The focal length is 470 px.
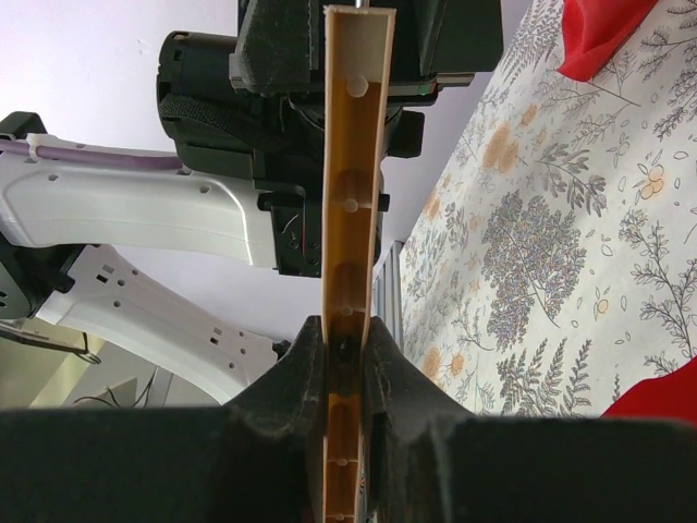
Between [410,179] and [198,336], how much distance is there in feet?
1.22

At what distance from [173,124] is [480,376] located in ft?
0.86

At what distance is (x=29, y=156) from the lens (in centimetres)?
29.3

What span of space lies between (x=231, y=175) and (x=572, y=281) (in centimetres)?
20.7

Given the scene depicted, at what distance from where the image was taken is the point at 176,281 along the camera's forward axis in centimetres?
79.4

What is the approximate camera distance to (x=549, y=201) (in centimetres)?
33.0

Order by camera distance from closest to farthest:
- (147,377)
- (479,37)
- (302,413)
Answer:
(302,413) < (479,37) < (147,377)

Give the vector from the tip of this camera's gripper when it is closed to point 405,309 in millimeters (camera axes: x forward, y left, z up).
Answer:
(420, -69, -39)

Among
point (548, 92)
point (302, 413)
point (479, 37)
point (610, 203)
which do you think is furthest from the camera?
point (548, 92)

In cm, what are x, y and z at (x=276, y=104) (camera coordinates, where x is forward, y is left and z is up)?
(24.1, 3.7, 8.0)

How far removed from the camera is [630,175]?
0.26 meters

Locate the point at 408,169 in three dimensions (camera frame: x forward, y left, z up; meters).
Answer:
(0.646, -0.082, 0.125)

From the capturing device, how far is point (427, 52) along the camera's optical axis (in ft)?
0.45

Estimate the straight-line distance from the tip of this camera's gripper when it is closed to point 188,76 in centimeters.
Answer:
15.5

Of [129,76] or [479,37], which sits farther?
[129,76]

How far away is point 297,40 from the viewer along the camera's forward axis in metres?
0.13

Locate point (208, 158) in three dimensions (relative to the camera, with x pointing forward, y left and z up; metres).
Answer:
(0.261, 0.077, 0.057)

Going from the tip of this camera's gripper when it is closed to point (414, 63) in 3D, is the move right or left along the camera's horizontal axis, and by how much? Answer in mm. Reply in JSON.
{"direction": "right", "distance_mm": 21}

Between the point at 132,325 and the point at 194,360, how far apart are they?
2.35 inches

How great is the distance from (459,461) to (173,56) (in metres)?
0.25

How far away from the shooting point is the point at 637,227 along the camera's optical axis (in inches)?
9.43

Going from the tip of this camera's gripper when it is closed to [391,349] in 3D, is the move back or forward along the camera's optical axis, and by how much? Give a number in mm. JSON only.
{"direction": "back", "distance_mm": 39}

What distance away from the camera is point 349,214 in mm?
108

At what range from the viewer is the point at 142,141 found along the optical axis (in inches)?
25.84

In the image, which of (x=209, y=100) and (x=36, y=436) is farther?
(x=209, y=100)

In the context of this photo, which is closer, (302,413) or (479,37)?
(302,413)

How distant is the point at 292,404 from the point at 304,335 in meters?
0.04
